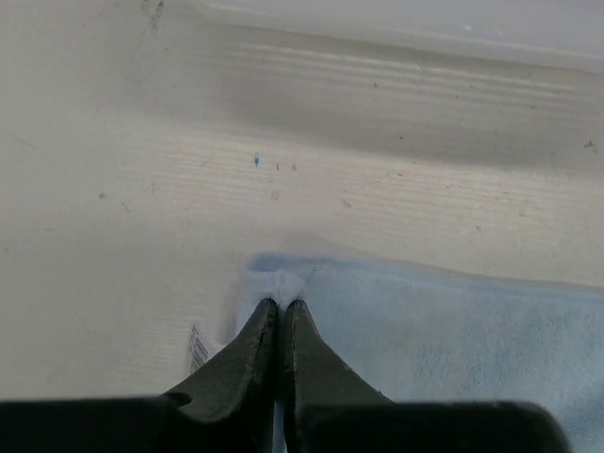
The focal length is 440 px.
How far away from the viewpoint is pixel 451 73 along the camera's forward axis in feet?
0.68

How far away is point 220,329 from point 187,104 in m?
0.11

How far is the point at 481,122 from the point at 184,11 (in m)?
0.15

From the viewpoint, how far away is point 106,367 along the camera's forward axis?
0.701ft

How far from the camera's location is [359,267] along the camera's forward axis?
0.682 ft

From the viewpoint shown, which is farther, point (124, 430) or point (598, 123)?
point (598, 123)

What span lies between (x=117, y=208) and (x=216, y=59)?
0.283 feet

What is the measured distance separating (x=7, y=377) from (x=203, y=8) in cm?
20.5

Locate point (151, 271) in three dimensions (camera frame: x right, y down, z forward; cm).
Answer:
(-7.3, 2.2, 21.3)

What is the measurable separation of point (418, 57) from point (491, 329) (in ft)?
0.43

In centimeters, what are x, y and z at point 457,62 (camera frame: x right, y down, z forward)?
(7.4, -7.7, 20.7)

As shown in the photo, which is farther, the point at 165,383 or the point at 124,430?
the point at 165,383

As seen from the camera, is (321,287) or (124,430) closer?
(124,430)

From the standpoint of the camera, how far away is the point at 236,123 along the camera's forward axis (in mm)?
212

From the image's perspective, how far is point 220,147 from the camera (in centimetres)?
21.2

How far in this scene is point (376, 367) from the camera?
205 mm

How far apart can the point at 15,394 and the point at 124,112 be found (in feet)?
0.49

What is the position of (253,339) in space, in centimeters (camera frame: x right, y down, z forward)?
(-1.2, 2.7, 10.6)

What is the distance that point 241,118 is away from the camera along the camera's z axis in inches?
8.34

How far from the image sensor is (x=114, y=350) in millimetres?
214

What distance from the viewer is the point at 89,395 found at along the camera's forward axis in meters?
0.21
